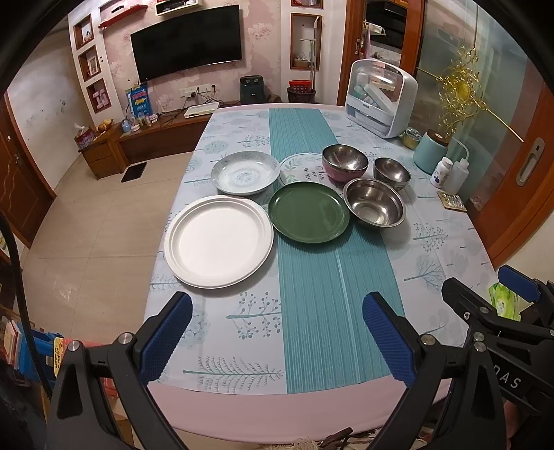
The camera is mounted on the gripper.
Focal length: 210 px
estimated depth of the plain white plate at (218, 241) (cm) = 42.4
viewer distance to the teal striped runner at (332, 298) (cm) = 35.2
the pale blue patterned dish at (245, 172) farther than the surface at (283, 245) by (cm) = 12.8
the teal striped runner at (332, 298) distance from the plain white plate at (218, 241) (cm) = 24.8
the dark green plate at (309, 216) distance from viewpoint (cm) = 45.3
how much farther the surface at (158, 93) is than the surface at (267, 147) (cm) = 102.8
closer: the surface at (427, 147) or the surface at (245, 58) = surface at (427, 147)
